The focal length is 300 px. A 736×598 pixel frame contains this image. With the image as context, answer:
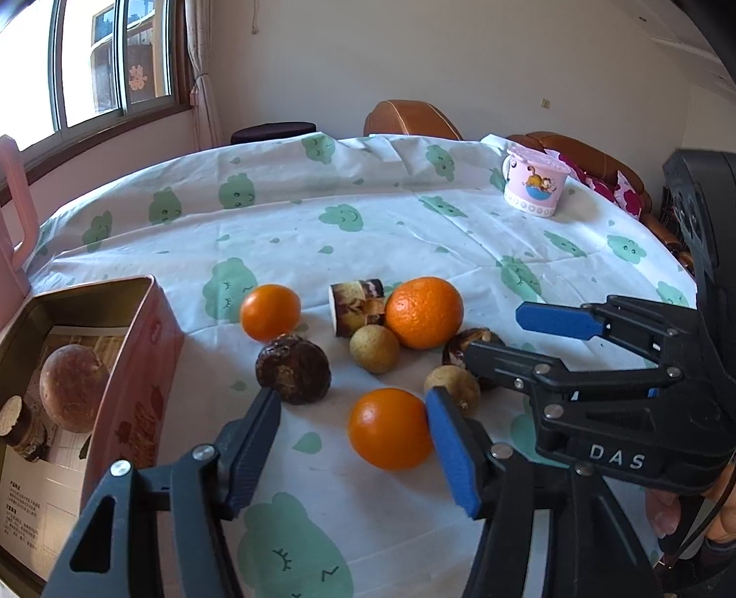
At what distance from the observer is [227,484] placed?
0.058 meters

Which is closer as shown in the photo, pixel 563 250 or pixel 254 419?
pixel 254 419

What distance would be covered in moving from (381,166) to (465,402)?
12.78 inches

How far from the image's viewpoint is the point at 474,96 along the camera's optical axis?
197.9cm

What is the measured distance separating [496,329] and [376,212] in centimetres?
18.9

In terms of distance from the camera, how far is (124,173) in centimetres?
106.6

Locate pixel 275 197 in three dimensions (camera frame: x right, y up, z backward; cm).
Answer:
(-10.7, 12.1, -32.8)

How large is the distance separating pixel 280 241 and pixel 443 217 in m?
0.179

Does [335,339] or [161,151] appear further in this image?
[161,151]

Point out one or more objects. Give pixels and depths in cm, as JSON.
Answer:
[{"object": "tin", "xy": [130, 374], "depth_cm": 10.3}]

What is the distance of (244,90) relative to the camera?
1.796 m

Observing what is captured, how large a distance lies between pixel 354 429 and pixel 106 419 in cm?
10.7

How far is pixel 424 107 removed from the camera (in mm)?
1252

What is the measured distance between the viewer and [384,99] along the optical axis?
200.5 cm

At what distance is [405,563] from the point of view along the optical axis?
0.086 metres

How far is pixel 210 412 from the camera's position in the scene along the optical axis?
13.3 cm

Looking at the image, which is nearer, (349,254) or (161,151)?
(349,254)

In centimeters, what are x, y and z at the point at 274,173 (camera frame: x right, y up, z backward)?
(-11.0, 15.3, -32.9)
